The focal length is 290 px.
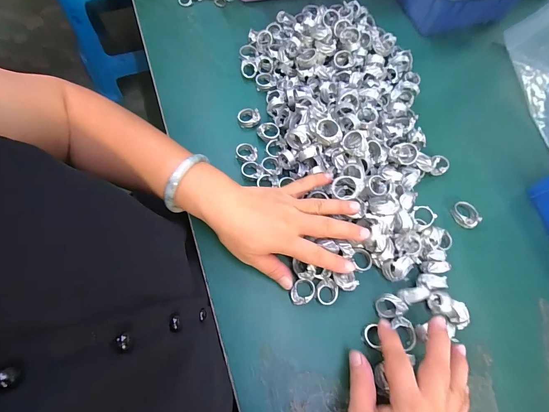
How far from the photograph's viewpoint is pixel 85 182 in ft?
0.750

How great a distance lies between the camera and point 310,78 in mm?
393

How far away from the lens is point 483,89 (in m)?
0.472

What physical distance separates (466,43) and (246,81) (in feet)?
1.238

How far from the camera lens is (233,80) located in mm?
427

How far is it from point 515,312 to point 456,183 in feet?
0.530

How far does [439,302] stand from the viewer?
1.028ft

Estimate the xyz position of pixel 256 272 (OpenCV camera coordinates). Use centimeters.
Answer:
(-2.1, 7.4, 32.9)

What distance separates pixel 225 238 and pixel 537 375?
34.7 centimetres

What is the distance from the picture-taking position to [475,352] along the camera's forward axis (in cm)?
31.9

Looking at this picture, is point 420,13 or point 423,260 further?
point 420,13

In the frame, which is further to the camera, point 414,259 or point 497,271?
point 497,271

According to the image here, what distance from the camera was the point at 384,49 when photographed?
0.426m

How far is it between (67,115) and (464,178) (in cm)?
47.3

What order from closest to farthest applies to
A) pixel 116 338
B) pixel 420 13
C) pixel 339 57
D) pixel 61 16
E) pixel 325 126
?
pixel 116 338, pixel 325 126, pixel 339 57, pixel 420 13, pixel 61 16

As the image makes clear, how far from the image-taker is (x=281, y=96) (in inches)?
15.46

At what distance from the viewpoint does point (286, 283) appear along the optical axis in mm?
305

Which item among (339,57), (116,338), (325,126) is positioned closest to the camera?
(116,338)

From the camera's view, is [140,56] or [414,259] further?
[140,56]

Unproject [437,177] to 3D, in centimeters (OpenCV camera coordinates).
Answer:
(21.3, -3.8, 38.9)

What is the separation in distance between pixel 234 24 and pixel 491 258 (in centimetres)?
47.8

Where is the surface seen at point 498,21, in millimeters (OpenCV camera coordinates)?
(383, -318, 504)

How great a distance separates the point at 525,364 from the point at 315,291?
22.6 centimetres
